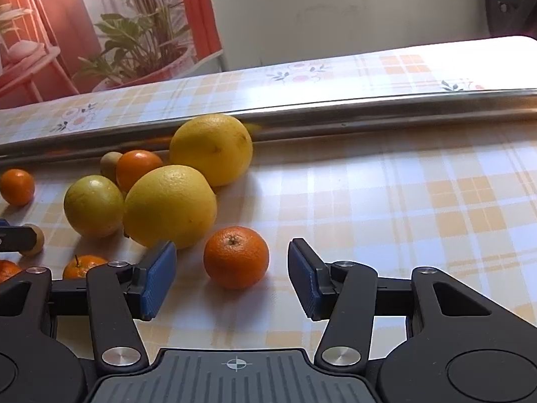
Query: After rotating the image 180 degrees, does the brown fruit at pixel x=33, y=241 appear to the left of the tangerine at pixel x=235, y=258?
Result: No.
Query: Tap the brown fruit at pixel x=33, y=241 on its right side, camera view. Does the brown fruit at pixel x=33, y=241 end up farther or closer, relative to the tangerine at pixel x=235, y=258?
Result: Farther.
